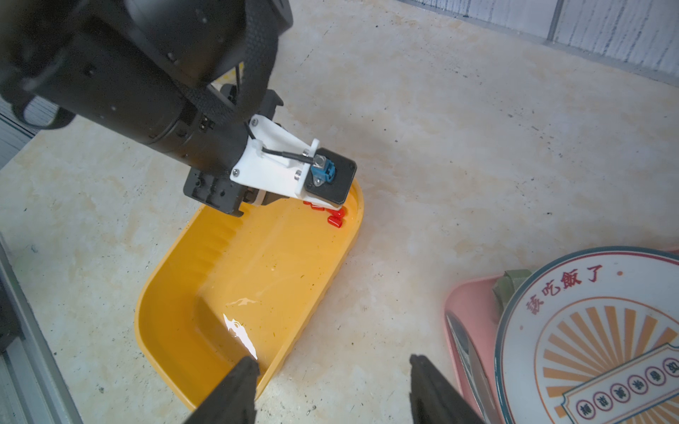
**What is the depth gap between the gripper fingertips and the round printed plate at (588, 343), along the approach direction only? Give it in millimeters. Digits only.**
76

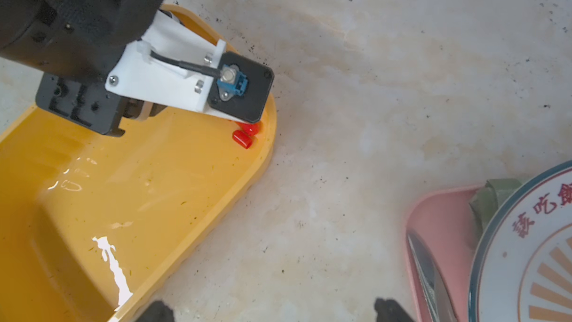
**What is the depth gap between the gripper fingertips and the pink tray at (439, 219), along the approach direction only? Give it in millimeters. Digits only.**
121

